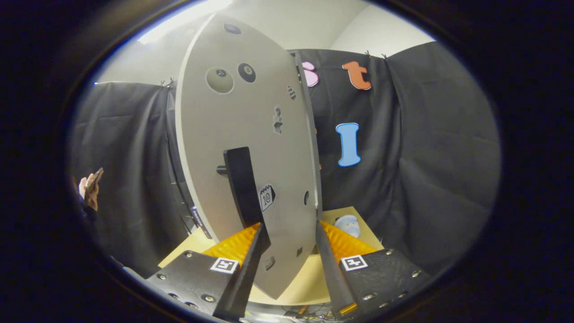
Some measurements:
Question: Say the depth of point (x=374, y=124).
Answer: Maybe 798 mm.

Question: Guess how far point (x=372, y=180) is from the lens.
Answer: 899 mm.

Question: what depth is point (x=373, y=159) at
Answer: 843 mm, roughly.

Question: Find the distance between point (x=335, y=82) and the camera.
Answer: About 747 mm.

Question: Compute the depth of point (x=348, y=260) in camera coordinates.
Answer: About 68 mm.

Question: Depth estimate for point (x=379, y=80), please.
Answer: Somewhere near 664 mm.

